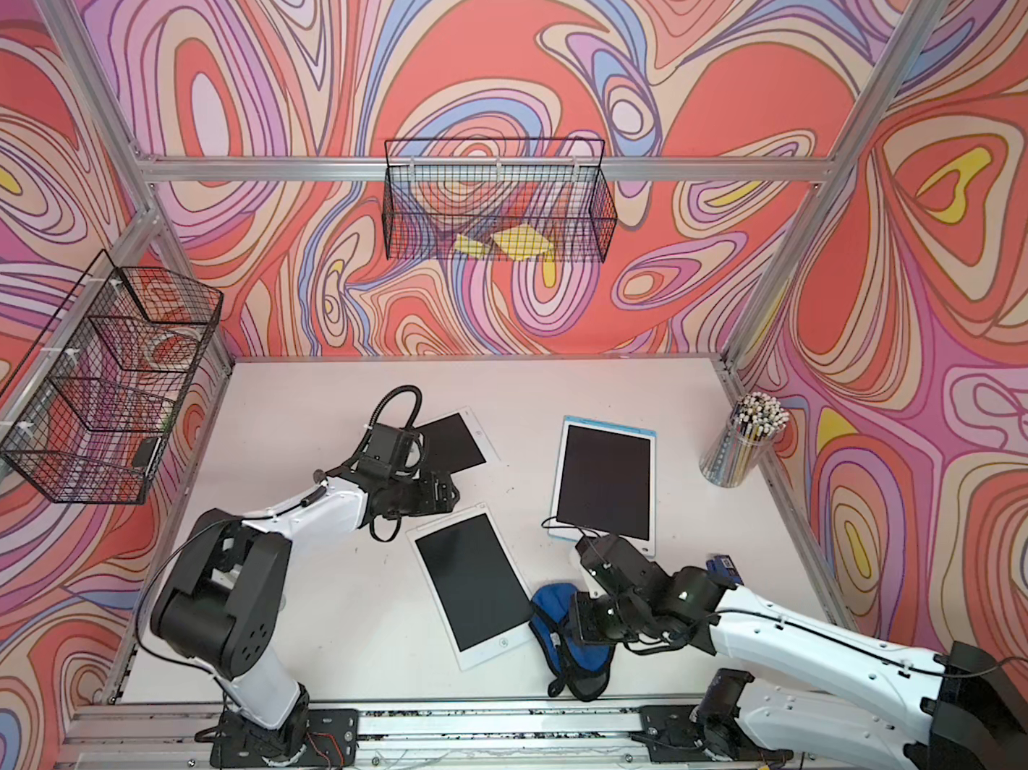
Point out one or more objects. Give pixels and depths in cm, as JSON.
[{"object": "yellow sticky notes", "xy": [518, 241], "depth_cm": 92.7}]
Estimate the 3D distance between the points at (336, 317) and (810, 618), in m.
0.992
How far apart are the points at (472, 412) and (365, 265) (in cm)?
37.5
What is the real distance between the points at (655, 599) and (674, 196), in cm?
73.3
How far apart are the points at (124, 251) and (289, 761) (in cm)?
81.3
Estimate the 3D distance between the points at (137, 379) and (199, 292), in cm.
22.0
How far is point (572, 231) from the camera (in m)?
1.038
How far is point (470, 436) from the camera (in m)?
1.089
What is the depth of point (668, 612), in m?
0.581
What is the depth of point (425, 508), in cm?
83.1
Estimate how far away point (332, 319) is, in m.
1.187
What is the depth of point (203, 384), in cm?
117.8
